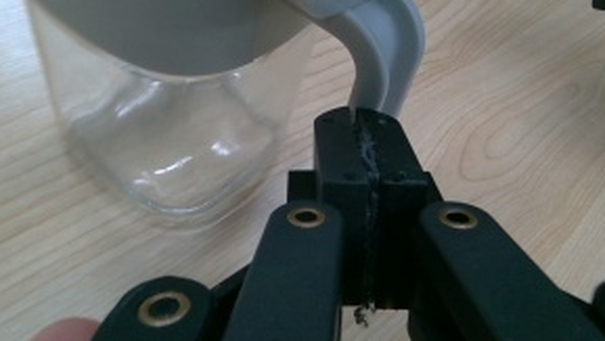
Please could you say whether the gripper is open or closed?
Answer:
The gripper is closed, with its jaws together at the grey handle.
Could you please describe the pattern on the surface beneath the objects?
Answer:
It has a light wood-grain pattern with streaks and curved rings.
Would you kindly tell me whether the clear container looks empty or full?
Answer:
The clear container looks empty.
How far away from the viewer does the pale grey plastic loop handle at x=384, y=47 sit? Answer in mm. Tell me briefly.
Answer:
Around 96mm.
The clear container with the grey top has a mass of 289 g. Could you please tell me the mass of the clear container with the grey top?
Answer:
289 g
